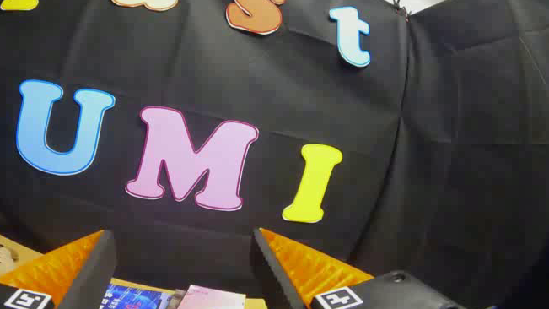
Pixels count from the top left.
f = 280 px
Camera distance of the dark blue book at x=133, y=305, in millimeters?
505 millimeters.

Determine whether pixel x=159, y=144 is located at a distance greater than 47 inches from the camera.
No.

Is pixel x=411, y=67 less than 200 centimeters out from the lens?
Yes.

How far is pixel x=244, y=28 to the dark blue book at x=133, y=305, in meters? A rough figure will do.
Roughly 0.99 meters.

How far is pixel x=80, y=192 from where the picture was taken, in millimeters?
I'd say 688 millimeters.

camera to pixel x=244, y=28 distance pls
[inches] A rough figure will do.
Depth: 33 inches.

